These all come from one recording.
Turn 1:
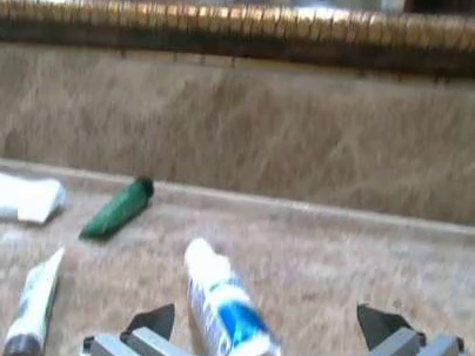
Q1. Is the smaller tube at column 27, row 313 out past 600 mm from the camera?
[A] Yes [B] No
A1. [B]

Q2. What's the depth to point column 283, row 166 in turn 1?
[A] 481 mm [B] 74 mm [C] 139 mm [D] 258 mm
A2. [A]

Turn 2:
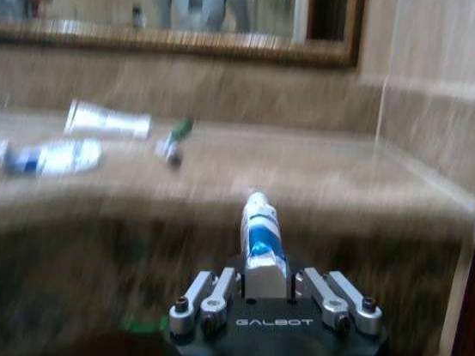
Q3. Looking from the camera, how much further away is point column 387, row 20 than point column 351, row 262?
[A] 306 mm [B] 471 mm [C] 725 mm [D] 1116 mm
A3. [A]

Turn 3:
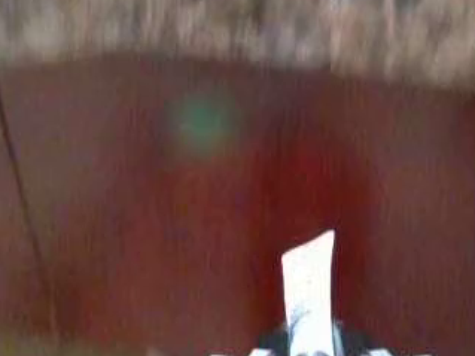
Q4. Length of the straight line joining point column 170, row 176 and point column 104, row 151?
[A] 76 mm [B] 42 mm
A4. [A]

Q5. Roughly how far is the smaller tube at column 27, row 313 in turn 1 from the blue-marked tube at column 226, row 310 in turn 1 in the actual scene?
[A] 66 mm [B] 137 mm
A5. [B]

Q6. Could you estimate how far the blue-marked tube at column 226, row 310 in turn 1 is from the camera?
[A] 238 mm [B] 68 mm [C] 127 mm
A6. [A]

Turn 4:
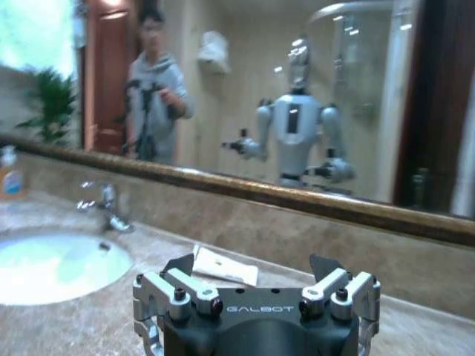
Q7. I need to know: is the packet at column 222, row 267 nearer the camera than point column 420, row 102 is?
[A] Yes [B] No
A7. [A]

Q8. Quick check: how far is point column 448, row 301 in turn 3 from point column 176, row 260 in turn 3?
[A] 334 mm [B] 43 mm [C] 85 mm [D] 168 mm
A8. [A]

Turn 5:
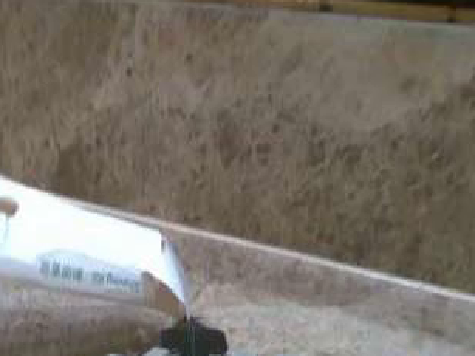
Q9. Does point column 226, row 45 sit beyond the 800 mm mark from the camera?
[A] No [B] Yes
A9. [A]

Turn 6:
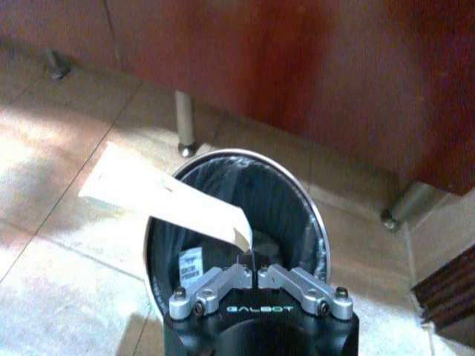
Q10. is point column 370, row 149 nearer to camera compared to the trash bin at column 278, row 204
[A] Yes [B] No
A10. [B]

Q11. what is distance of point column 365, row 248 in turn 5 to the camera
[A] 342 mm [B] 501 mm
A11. [A]

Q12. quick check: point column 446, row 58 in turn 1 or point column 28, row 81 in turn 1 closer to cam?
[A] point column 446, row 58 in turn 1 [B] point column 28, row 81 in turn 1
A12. [A]

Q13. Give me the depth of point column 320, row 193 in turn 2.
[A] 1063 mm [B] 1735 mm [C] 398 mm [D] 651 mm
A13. [C]

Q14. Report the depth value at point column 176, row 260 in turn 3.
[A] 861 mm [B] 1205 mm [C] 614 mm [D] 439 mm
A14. [C]

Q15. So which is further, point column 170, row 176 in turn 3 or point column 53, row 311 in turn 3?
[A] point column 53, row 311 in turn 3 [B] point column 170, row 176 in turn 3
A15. [A]

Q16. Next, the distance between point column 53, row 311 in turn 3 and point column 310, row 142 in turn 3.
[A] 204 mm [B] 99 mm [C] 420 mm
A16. [C]

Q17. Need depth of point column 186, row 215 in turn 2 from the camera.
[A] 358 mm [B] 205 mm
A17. [A]

